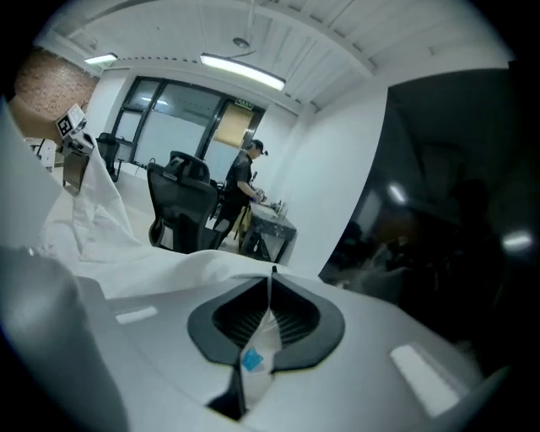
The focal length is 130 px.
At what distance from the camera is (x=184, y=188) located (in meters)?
0.620

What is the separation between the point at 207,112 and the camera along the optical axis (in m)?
2.069

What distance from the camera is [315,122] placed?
1.785 m

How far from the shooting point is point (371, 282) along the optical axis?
20.9 centimetres

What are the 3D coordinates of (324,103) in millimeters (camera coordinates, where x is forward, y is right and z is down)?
(1708, 914, -1866)

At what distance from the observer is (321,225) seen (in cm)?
103.5

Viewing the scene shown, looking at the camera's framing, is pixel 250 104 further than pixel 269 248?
Yes

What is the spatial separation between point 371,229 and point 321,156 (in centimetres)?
134.9

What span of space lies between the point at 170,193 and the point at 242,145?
2204 mm

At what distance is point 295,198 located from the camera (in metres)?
1.625

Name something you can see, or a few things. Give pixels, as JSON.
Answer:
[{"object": "small blue tag", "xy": [251, 360]}]

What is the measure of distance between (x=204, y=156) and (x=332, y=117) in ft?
7.918

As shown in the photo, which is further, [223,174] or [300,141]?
[223,174]

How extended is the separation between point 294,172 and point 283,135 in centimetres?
94.1

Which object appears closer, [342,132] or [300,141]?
[342,132]

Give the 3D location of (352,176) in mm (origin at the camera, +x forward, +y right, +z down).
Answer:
(879, 631, -271)

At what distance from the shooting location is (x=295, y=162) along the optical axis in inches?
78.82

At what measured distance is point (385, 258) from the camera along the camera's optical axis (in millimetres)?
201
